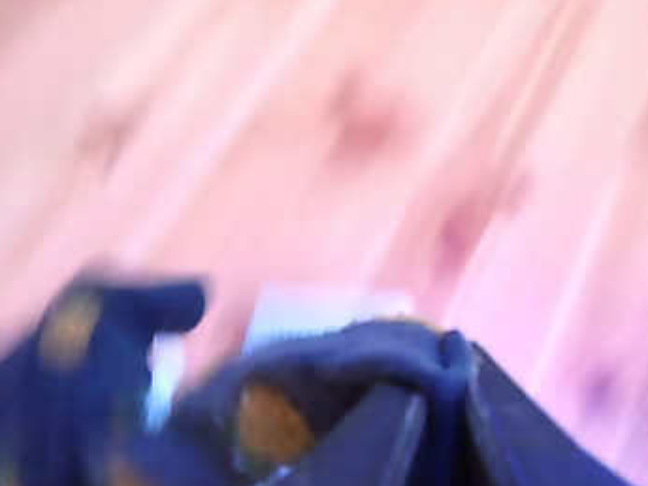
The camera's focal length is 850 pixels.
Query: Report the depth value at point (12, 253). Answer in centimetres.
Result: Around 47.1 centimetres.
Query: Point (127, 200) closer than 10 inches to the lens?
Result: No.
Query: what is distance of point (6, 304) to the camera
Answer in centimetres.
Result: Around 45.2 centimetres.
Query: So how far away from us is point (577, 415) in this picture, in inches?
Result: Around 15.6 inches.
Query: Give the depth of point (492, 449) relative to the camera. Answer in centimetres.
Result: Around 9.7 centimetres.
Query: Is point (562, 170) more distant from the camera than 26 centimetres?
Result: Yes.
